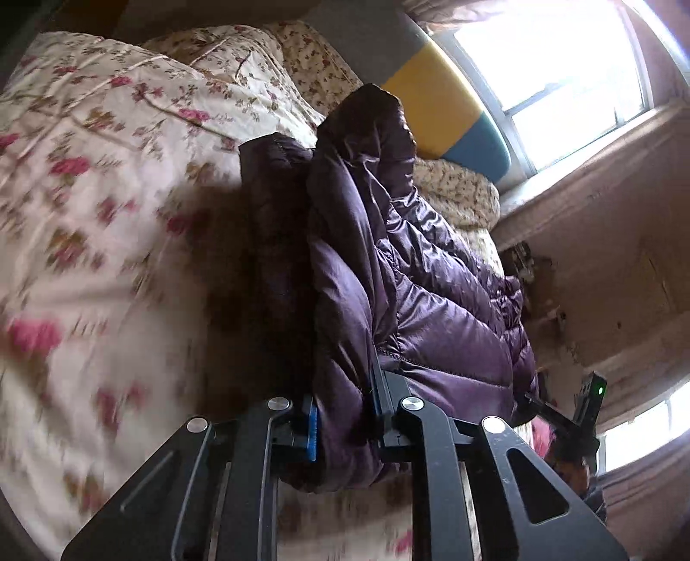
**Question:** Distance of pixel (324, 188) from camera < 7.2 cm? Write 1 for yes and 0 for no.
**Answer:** 0

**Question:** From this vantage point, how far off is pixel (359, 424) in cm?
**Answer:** 9.0 cm

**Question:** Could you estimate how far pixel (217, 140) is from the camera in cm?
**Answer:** 18.1 cm

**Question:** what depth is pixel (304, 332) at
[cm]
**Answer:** 11.4 cm

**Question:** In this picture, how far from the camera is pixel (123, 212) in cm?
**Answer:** 10.9 cm

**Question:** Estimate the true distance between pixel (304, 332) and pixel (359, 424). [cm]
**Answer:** 4.6 cm

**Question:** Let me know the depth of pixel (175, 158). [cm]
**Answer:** 14.7 cm

